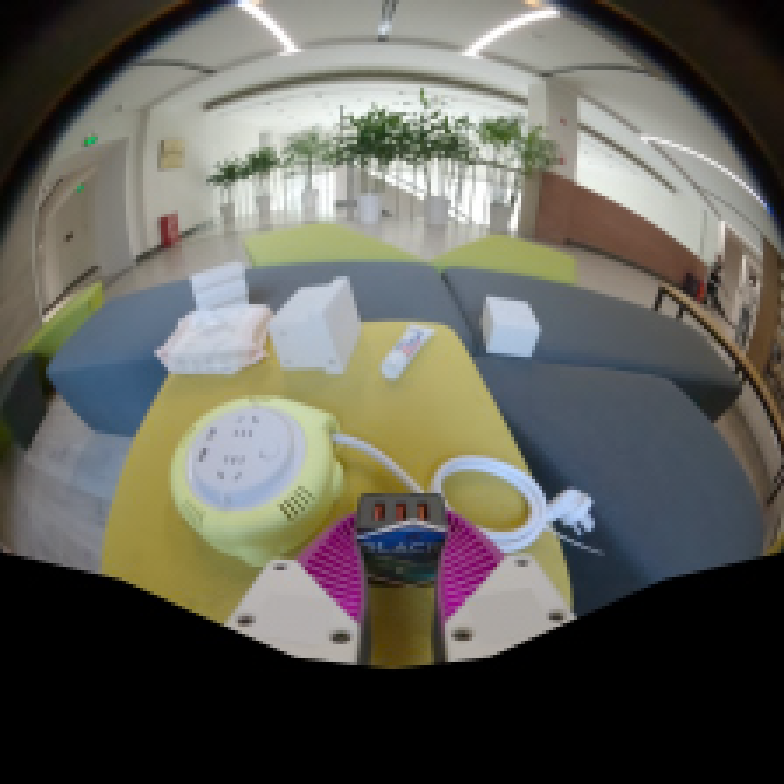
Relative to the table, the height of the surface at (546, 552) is 0.0 cm.
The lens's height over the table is 21.6 cm.
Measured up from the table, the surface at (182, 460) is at 4.2 cm.
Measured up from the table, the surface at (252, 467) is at 4.8 cm.
